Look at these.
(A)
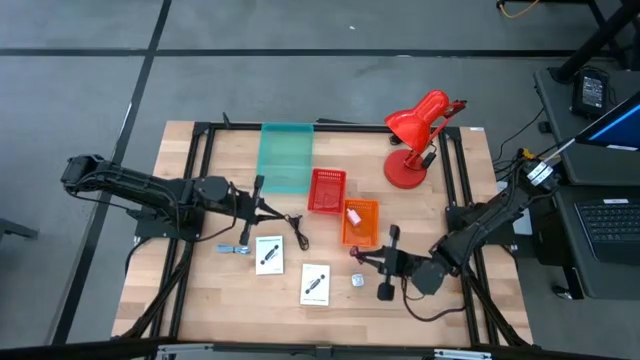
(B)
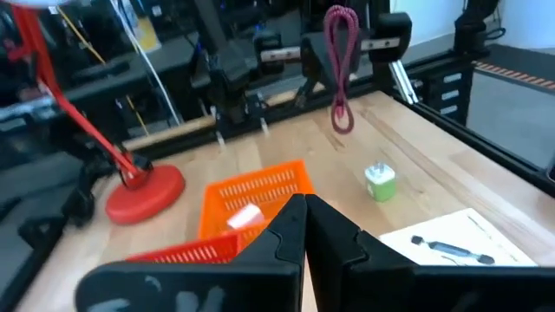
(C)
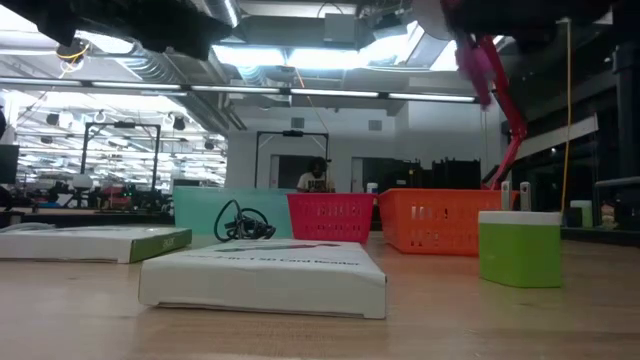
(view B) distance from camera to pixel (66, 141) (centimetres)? about 214 cm
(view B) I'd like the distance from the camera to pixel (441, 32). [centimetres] about 282 cm
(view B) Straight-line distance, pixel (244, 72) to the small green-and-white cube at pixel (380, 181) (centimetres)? about 36 cm
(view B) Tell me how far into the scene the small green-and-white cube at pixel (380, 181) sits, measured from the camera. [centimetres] about 38 cm
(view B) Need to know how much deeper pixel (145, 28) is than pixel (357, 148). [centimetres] about 61 cm
